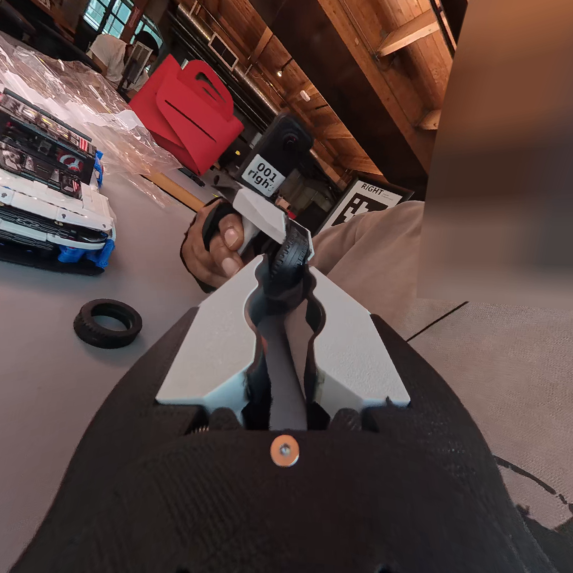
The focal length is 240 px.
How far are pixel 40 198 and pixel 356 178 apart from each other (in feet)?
3.03

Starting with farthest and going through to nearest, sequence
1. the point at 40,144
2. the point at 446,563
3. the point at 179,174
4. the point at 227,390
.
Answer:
the point at 179,174, the point at 40,144, the point at 227,390, the point at 446,563

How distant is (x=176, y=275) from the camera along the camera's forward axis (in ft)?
1.07

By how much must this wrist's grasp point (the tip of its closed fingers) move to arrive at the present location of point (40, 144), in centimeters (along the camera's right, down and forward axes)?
(-26.8, -14.1, 11.0)

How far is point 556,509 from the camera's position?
0.14 meters

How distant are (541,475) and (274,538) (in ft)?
0.69

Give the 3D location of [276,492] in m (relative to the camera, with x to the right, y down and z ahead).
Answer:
(-0.002, 0.038, 0.044)

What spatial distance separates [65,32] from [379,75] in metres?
3.71

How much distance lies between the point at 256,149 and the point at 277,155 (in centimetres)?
2.2

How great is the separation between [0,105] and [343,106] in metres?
4.77

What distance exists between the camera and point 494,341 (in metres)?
0.20

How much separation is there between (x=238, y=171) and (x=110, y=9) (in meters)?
4.66

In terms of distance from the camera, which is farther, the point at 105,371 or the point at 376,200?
the point at 376,200

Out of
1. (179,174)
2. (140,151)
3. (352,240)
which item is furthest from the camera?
(179,174)

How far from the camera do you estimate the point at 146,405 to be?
0.06m

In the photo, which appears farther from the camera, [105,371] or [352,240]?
[352,240]

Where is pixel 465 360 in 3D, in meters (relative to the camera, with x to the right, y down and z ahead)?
(0.156, 0.064, 0.209)

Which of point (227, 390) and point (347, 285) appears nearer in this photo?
point (227, 390)

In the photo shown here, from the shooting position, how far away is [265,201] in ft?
0.54

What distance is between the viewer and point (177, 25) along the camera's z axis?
16.265ft

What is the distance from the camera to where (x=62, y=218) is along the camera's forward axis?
19.4cm

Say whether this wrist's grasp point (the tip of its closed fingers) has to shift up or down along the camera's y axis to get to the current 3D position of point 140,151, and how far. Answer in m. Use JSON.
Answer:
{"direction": "up", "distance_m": 0.272}

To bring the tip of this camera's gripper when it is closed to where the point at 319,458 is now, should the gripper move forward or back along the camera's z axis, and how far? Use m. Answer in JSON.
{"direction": "back", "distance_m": 0.104}

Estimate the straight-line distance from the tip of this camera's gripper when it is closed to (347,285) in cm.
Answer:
22.0

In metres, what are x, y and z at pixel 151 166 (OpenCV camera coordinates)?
(-0.278, -0.247, 0.494)

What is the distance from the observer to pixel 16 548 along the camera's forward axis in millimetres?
93

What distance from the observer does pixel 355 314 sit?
9.3cm
